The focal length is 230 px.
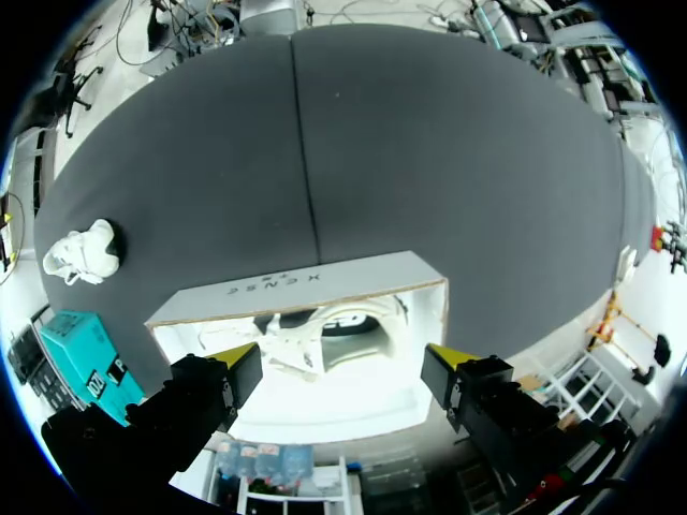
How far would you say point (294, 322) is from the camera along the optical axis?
0.238 meters

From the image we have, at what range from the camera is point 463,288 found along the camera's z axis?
33.8 centimetres

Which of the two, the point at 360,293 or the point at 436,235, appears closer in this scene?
the point at 360,293

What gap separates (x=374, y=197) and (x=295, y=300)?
161 mm

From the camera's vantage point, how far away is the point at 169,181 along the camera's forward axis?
24.3 centimetres

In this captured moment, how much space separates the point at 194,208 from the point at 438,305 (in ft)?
1.109

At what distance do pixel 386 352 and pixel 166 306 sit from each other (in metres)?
0.308

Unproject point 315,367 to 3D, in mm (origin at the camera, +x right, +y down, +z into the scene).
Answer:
(-31, 109, 219)

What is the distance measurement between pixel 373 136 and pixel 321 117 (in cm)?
7.0

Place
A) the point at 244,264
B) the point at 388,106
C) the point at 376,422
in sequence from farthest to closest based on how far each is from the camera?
1. the point at 376,422
2. the point at 244,264
3. the point at 388,106

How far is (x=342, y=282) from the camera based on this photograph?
247 mm

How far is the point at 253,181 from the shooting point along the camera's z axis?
0.856ft

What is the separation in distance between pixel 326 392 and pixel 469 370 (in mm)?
391

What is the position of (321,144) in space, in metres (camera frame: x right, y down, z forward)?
(-0.028, -0.148, 0.254)

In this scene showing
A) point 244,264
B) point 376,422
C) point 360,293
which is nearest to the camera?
point 360,293

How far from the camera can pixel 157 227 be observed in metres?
0.262

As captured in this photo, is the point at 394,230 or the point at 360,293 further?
the point at 394,230

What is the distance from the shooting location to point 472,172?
0.910 feet

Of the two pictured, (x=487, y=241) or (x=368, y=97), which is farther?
(x=487, y=241)

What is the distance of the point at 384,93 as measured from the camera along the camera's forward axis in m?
0.235

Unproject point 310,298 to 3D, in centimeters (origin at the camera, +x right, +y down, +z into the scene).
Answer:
(-3.4, 3.6, 22.5)

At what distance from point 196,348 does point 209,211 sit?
0.232 metres

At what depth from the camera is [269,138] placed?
0.804 feet
